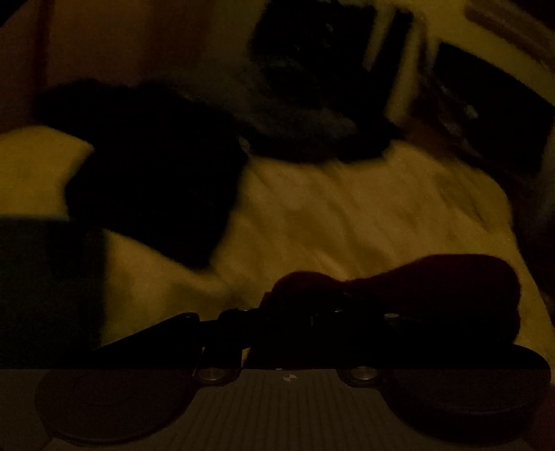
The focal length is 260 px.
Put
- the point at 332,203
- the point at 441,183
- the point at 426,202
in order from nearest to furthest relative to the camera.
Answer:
1. the point at 332,203
2. the point at 426,202
3. the point at 441,183

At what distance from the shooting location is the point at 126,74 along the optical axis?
1039mm

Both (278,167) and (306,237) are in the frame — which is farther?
(278,167)

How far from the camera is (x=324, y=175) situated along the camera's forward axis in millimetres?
546

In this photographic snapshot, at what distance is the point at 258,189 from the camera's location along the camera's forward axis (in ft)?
1.256

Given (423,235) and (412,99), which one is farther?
(412,99)

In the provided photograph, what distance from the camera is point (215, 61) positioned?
6.309ft

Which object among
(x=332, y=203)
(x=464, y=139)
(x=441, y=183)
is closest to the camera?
(x=332, y=203)

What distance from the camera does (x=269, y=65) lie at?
525 millimetres

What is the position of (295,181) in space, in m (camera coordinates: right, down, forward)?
(0.017, -0.088, 0.433)

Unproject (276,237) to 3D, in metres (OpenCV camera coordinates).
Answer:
(-0.012, 0.005, 0.345)

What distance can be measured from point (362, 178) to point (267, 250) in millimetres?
350

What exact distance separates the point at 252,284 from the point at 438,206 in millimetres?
546

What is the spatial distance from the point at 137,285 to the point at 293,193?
11.03 inches

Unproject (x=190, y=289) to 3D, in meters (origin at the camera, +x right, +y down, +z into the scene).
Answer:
(-0.086, 0.051, 0.221)

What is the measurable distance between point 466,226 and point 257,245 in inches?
19.81

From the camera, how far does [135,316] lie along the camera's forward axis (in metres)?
0.173

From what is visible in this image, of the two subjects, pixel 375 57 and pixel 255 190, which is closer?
pixel 255 190

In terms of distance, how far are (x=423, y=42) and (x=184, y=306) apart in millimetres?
1951

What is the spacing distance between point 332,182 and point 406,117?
4.469ft

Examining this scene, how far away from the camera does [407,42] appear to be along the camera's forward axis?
1.188 meters

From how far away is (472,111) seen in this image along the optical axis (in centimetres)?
118.9

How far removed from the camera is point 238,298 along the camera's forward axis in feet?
0.817
